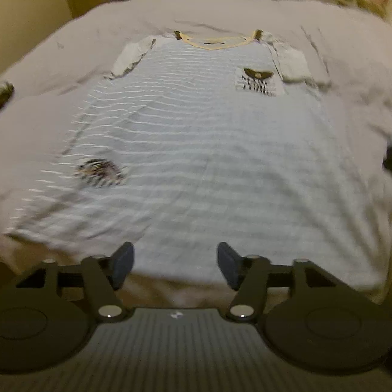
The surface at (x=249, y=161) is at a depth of 9.9 inches.
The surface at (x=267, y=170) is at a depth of 9.5 inches.
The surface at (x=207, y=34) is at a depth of 18.5 inches.
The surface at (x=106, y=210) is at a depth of 8.9 inches.
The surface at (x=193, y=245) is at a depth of 8.1 inches.
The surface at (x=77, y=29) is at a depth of 22.4 inches.
